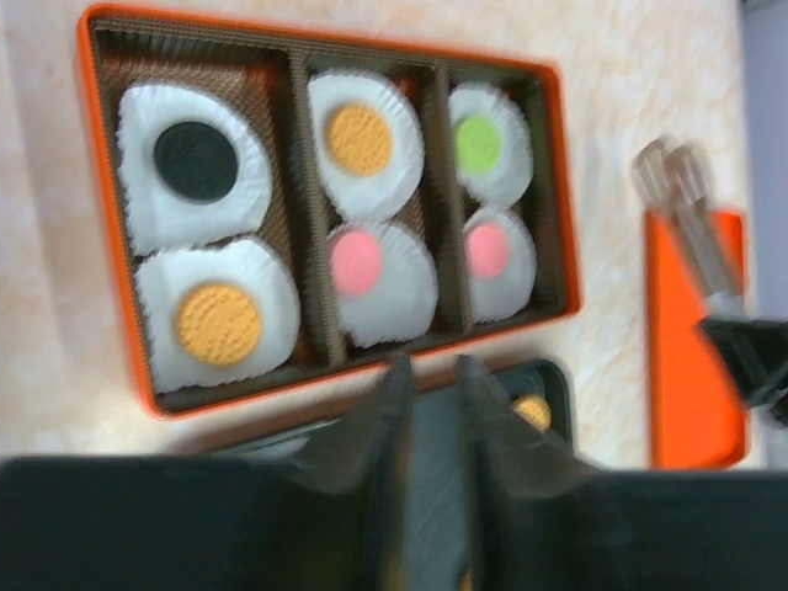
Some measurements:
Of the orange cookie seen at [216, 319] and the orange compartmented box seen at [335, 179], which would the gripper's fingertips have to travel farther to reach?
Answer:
the orange compartmented box
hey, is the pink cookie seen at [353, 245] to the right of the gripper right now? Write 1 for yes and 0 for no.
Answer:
0
